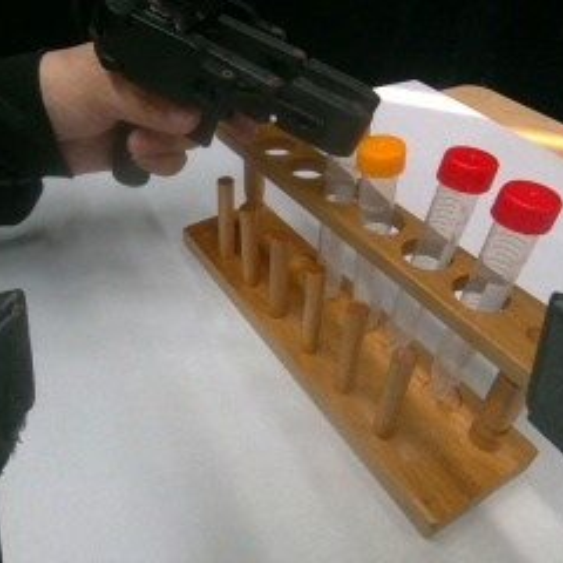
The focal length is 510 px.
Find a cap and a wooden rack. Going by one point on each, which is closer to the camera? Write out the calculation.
Cap: at (526, 207), depth ~ 17.6 cm
Wooden rack: at (444, 451), depth ~ 23.4 cm
Comparison: 17.6 < 23.4
Closer: cap
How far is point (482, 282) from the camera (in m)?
0.202
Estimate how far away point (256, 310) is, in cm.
30.5
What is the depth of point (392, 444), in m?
0.237
